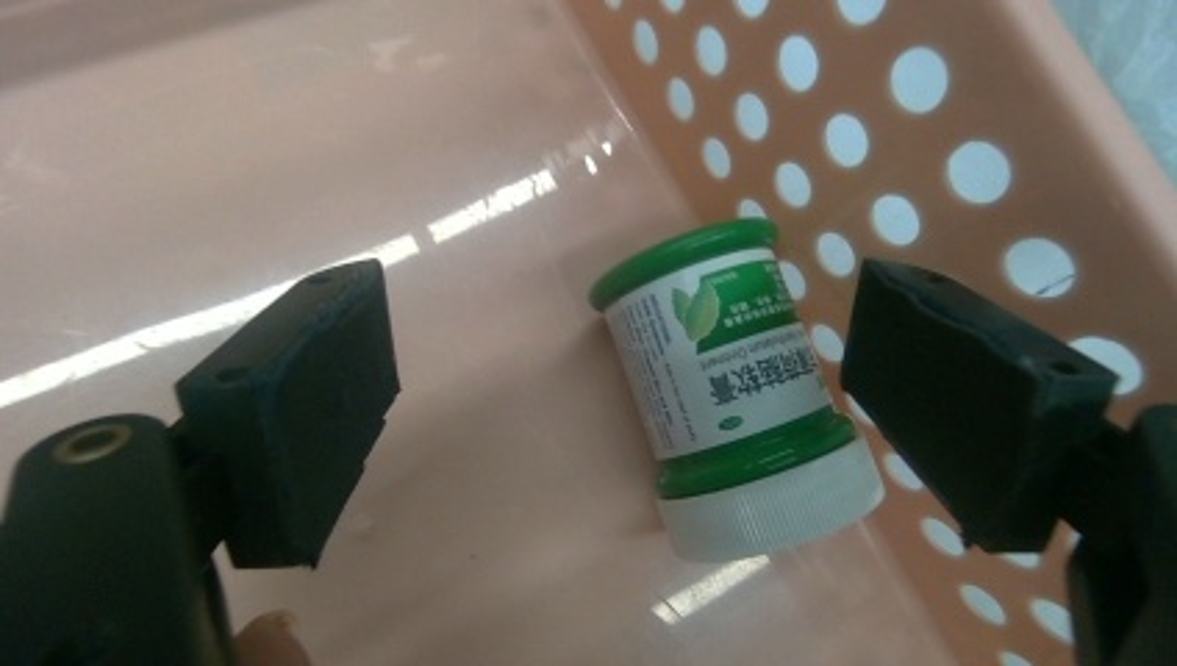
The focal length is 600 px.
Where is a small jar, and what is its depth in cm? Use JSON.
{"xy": [737, 387], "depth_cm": 10.2}
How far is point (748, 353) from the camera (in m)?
0.10
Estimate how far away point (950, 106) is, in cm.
8.1
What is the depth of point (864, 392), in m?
0.10
